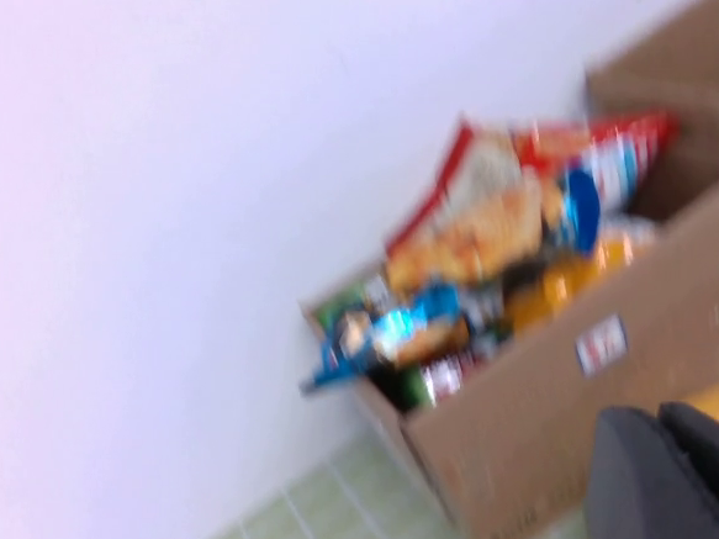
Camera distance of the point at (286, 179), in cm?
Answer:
From the viewpoint of this photo, the point at (286, 179) is 62.8 cm away.
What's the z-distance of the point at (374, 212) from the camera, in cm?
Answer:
The point at (374, 212) is at a depth of 67.2 cm.
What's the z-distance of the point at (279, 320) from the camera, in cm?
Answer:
Relative to the camera, the point at (279, 320) sits at a depth of 67.1 cm.
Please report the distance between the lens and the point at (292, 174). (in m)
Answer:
The point at (292, 174) appears at a camera distance of 0.628 m.
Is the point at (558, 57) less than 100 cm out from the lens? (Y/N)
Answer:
Y.
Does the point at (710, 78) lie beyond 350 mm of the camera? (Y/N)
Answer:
Y.
